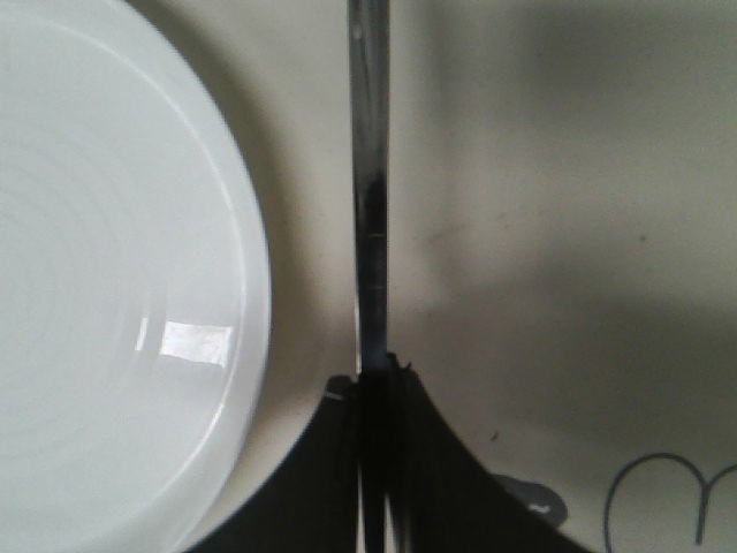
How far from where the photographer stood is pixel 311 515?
6.8 centimetres

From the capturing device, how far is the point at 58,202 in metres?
0.16

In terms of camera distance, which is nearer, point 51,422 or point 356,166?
point 356,166

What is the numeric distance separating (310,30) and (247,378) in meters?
0.09

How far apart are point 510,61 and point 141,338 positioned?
0.12m

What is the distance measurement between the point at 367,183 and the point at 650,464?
0.363ft

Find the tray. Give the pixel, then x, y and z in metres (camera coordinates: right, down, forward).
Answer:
(553, 173), at (0.049, -0.023, 0.149)

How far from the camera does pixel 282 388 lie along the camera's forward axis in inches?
6.15

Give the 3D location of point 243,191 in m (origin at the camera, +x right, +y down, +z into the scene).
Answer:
(-0.029, -0.017, 0.135)

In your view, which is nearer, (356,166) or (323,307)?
(356,166)

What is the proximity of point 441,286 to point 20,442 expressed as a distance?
0.13 m

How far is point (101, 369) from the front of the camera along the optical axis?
161mm

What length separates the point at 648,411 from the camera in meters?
0.15

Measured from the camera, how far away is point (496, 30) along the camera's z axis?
148 mm

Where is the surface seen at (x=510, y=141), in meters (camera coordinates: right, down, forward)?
(0.038, -0.032, 0.149)

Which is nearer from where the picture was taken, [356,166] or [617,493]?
[356,166]

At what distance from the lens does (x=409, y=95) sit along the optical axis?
14.9cm

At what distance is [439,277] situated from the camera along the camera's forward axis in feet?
0.50
